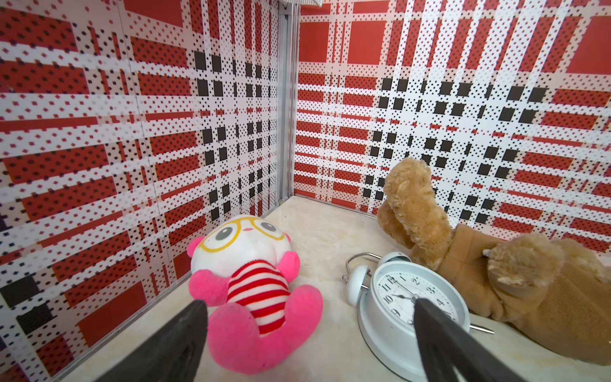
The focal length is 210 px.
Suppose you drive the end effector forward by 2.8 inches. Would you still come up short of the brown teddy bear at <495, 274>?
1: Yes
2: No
1
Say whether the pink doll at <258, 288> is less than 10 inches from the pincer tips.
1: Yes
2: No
1
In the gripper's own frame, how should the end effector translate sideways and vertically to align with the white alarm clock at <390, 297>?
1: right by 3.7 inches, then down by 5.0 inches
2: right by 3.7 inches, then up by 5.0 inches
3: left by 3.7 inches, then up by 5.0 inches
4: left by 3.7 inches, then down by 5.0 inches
1
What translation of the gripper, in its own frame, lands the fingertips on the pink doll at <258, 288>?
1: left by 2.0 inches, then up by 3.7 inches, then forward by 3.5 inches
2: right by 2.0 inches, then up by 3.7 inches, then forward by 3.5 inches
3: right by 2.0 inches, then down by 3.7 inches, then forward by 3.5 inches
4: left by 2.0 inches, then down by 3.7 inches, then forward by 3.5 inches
4
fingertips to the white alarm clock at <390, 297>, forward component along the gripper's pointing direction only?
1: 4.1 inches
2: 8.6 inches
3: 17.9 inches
1
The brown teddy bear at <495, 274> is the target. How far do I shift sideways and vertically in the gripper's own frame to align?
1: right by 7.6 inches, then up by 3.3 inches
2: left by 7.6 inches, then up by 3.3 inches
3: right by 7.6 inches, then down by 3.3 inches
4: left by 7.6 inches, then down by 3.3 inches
3
